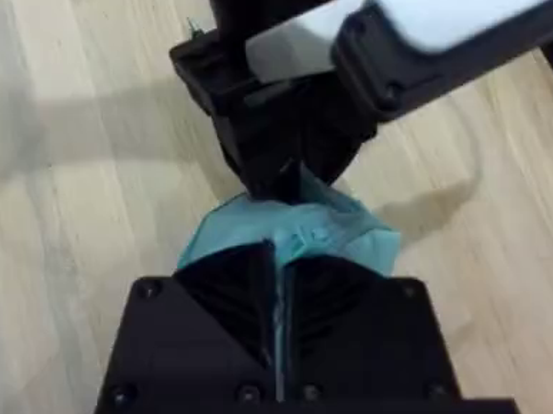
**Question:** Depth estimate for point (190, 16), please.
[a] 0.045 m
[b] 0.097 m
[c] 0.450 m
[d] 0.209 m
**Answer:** c

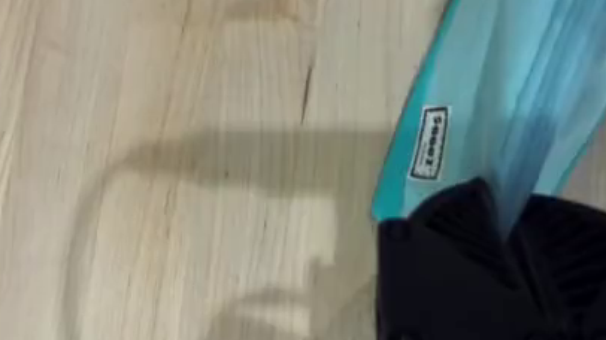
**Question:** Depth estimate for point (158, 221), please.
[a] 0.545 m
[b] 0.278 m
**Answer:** b

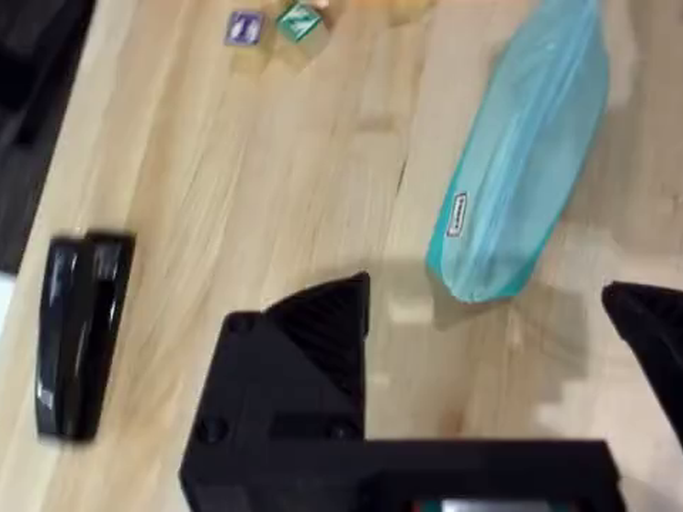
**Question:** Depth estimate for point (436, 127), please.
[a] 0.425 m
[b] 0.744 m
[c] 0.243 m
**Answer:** a

